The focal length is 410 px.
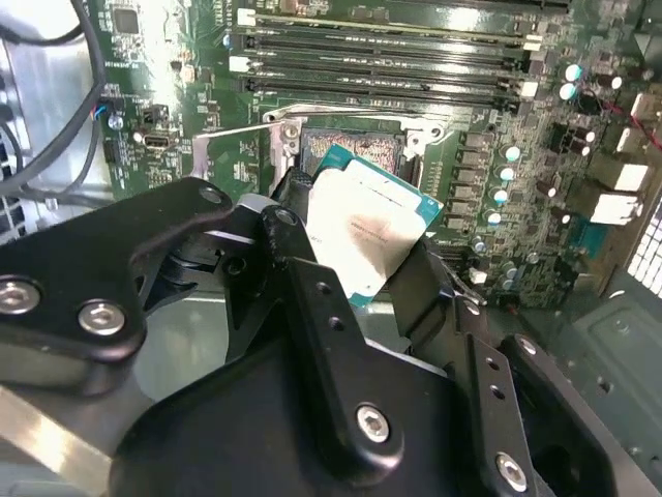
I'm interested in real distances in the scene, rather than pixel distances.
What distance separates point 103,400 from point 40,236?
32mm

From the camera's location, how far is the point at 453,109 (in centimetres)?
23.0

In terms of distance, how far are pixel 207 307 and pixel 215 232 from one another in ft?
0.602

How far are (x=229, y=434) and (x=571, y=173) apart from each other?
259 mm

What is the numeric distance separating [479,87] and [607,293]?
0.149m

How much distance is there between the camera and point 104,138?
0.235 m

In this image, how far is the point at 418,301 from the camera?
0.450 ft

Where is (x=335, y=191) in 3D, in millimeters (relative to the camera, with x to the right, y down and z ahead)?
(2, -19, 141)

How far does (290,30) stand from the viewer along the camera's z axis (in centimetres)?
20.9

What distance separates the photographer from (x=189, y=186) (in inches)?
4.18

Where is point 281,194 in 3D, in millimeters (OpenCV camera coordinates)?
(-17, -19, 148)

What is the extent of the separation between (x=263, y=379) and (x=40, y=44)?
0.244 meters

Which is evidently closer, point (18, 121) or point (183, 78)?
point (183, 78)

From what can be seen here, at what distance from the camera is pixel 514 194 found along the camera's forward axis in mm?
255

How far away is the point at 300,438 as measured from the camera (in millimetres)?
65

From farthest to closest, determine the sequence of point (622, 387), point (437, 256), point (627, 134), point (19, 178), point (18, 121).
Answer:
point (18, 121) > point (627, 134) > point (622, 387) > point (19, 178) > point (437, 256)

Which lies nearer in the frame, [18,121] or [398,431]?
[398,431]

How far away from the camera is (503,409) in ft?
0.272

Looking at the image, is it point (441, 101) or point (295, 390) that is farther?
point (441, 101)

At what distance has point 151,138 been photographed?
0.224 meters

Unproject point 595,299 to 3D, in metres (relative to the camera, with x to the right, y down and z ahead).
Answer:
(0.168, 0.034, 0.257)

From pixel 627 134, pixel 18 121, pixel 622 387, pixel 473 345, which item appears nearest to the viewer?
pixel 473 345

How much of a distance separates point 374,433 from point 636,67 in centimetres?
25.7
